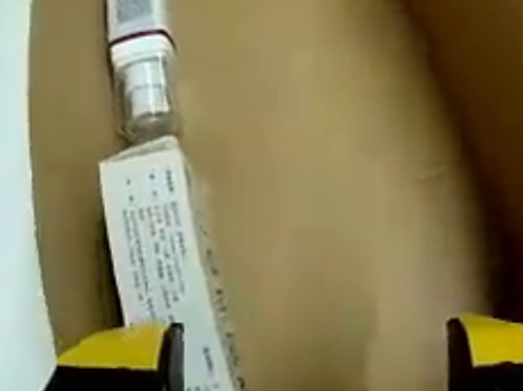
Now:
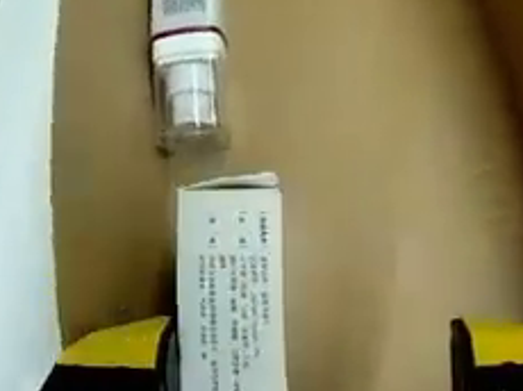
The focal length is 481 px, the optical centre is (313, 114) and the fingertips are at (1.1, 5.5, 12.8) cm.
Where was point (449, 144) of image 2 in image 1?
[383, 121]
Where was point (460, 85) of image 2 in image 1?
[390, 68]
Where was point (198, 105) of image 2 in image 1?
[153, 97]
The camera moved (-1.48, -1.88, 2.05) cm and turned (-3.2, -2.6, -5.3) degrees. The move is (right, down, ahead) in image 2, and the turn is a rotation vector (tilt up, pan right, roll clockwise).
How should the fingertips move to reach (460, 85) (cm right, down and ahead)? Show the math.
Match in image 1: (390, 68)
Lens distortion: too large to triangulate
Depth: about 19.6 cm
Right of the camera: about 6.2 cm
Down from the camera: about -1.2 cm
Offset = (right, down, depth) - fingertips = (6.2, -1.2, 19.6) - (1.1, 5.5, 12.8) = (5.1, -6.7, 6.8) cm
Between the fingers? no
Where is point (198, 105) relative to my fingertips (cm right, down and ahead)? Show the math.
Match in image 1: (153, 97)
Lens distortion: small
Without the rotation = (153, 97) rotated by (3.2, 2.6, 5.3) degrees = (180, 57)
Disparity in y = 57 - 105 = -48 px
Pixels from centre = 57 - 114 = -57 px
Depth = (focal length * move down - pixels from centre * move ahead) / disparity = (481 * (-1.88) - (-57) * 2.05) / (-48) = (-904.28 - (-116.85)) / (-48) = -787.43 / (-48) = 16.4 cm
Right of the camera = (x - centre x) * depth / focal length = (198 - 313) * 16.4 / 481 = -3.9 cm
Down from the camera = (y - centre y) * depth / focal length = (105 - 114) * 16.4 / 481 = -0.3 cm
Offset = (right, down, depth) - fingertips = (-3.9, -0.3, 16.4) - (1.1, 5.5, 12.8) = (-5.0, -5.8, 3.6) cm
Between the fingers? no
